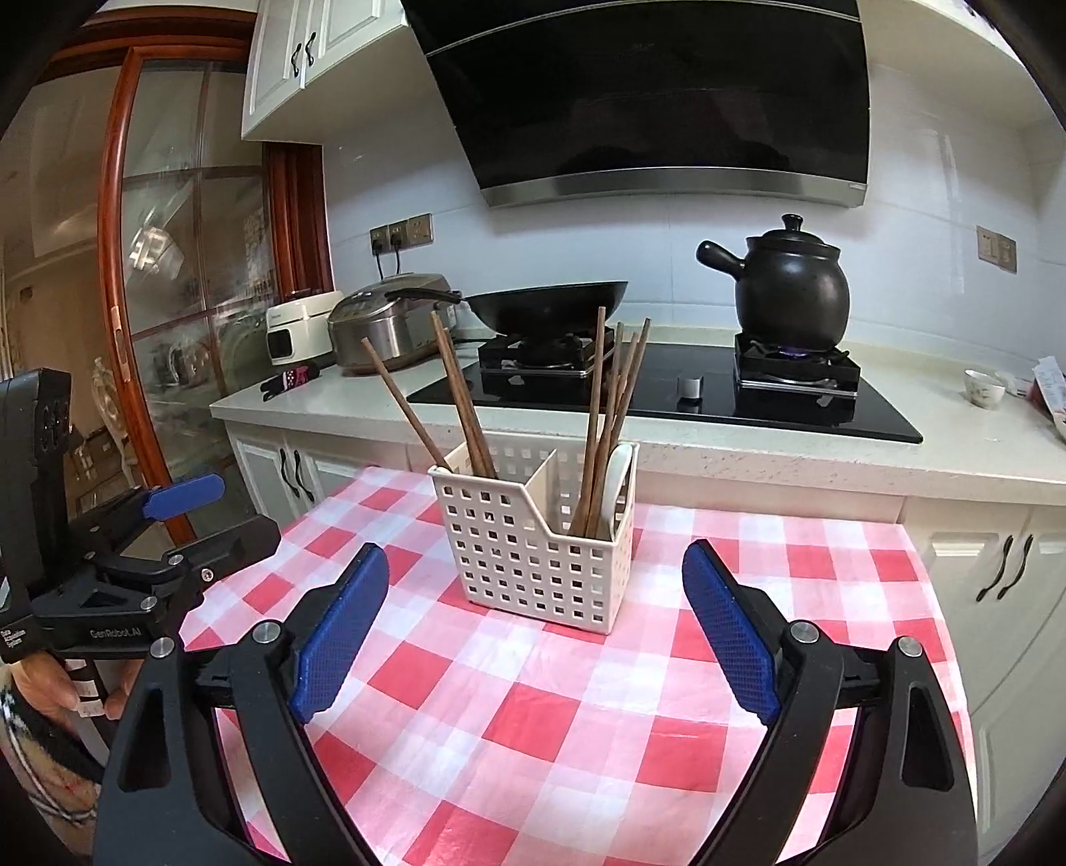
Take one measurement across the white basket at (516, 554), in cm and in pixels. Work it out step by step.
Physical size ~ 16.0 cm
Opposite edges: (520, 614), (537, 436)
Apparent size = sqrt((537 - 520)**2 + (614 - 436)**2) = 179 px
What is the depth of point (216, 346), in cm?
107.1
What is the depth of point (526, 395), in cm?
62.1
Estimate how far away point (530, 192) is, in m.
0.85
